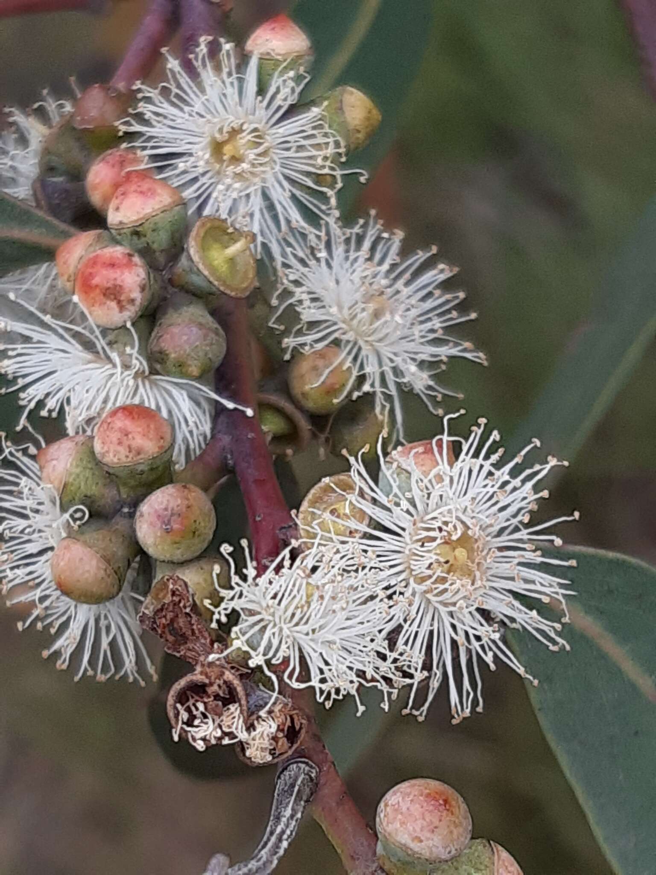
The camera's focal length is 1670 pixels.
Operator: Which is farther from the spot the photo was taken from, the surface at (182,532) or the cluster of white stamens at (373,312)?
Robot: cluster of white stamens at (373,312)
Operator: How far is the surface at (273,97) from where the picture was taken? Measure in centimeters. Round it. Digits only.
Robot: 12
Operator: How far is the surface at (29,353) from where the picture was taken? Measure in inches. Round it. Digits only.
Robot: 4
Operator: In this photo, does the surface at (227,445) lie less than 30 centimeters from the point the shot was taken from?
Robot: yes
